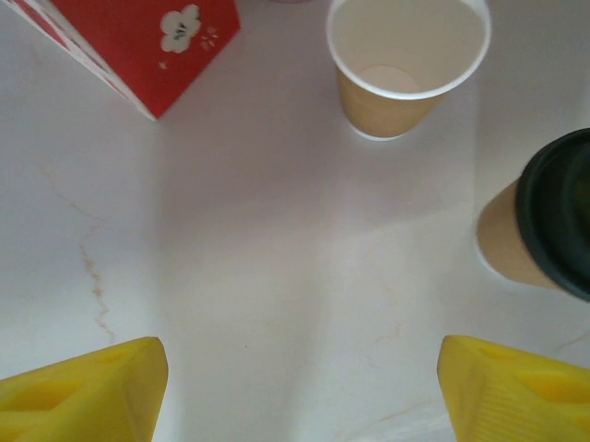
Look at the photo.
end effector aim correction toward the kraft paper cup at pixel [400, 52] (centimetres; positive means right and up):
7, 7
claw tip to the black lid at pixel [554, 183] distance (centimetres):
15
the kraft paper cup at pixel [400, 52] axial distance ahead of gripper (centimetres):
22
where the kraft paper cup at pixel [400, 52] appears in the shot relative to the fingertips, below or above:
above
